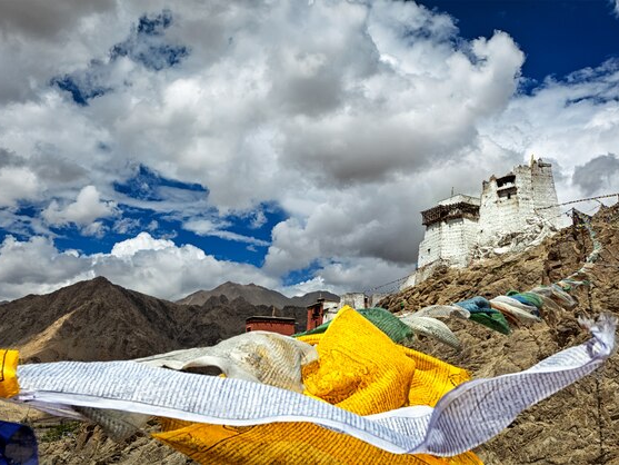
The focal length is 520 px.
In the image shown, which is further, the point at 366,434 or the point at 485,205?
the point at 485,205

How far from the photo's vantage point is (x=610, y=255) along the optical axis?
15535 mm

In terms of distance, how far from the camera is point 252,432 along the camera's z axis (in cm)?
291

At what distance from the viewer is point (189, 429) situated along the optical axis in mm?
2805

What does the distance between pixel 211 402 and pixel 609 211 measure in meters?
29.1

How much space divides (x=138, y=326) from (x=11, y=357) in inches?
3197

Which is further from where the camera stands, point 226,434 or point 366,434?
point 226,434

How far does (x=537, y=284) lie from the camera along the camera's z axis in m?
18.6

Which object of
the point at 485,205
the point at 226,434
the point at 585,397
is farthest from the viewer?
the point at 485,205

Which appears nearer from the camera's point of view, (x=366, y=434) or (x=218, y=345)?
(x=366, y=434)

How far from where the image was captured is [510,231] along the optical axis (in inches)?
1719

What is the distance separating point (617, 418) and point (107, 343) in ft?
226

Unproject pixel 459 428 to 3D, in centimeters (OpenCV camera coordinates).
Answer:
(67, 87, 231)

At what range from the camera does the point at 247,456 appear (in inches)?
113

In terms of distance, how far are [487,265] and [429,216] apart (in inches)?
851

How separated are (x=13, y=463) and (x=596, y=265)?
1342 cm

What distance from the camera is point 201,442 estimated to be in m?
2.81

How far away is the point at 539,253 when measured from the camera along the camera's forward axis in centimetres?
2304

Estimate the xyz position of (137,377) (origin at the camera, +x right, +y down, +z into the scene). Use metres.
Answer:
(-0.79, 0.67, 2.36)

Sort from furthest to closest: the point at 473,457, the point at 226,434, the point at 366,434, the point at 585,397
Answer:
the point at 585,397 → the point at 473,457 → the point at 226,434 → the point at 366,434

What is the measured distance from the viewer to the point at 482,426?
2.33m

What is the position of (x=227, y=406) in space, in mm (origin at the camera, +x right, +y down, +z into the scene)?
(-367, 776, 2296)

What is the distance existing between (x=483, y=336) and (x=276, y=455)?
14.1 meters
